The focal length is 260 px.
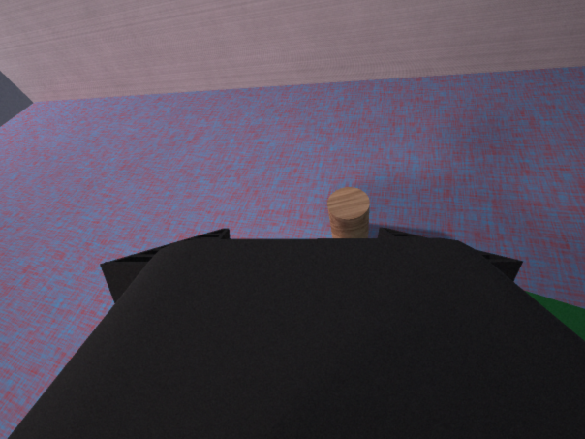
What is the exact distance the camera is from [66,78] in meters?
0.76

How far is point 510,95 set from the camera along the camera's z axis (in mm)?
420

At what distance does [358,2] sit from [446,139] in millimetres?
275

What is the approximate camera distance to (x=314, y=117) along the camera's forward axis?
1.624 ft

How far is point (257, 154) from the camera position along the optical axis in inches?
18.30

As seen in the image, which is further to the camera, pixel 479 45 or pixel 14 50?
pixel 14 50

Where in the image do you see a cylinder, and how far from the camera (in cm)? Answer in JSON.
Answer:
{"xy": [349, 213], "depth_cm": 26.9}

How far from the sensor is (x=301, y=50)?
522mm

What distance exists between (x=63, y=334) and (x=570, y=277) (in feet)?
1.87

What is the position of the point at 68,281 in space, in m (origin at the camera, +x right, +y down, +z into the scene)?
(-0.330, 0.091, 0.380)

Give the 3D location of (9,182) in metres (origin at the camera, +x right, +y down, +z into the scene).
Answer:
(-0.652, -0.085, 0.592)

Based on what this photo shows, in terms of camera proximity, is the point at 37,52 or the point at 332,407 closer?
the point at 332,407

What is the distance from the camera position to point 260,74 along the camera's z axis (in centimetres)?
58.6

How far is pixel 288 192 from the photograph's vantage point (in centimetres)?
39.5

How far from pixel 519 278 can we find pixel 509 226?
6.3 cm

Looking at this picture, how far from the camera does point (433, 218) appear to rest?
32.1 cm

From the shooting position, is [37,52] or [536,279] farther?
[37,52]

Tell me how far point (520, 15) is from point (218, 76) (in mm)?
569
